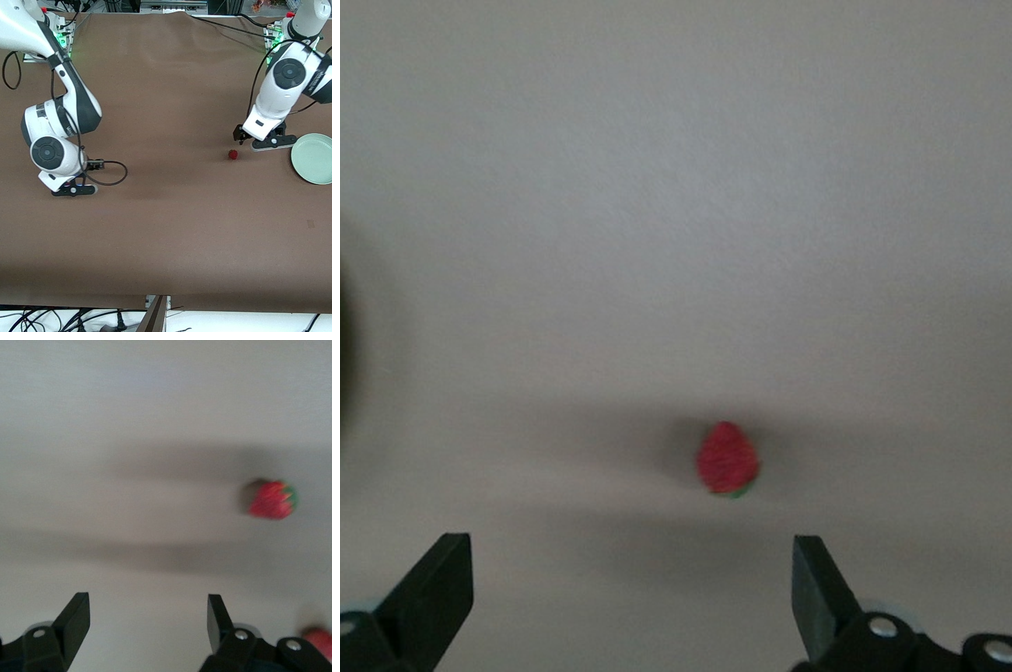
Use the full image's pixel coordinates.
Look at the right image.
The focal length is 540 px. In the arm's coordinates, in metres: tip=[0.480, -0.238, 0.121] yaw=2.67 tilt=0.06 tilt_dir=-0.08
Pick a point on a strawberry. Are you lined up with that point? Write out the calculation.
Strawberry: at (729, 456)
Where the gripper would land: (661, 430)
Gap right in the image ≈ 0.035 m
Gap up in the image ≈ -0.006 m
Image right, in the arm's axes = (cos(yaw), sin(yaw)) = (cos(2.67), sin(2.67)) = (-0.891, 0.454)
Image up, in the arm's axes = (-sin(yaw), cos(yaw)) = (-0.454, -0.891)
Move = gap right * image right + gap up * image up = 0.035 * (-0.891, 0.454) + (-0.006) * (-0.454, -0.891) = (-0.028, 0.021) m
Target = tip + move = (0.480, -0.238) + (-0.028, 0.021) = (0.452, -0.217) m
Distance to move = sqrt((-0.028)^2 + 0.021^2) = 0.035 m
Lined up (within 0.02 m)? 0.035 >= 0.02, so no
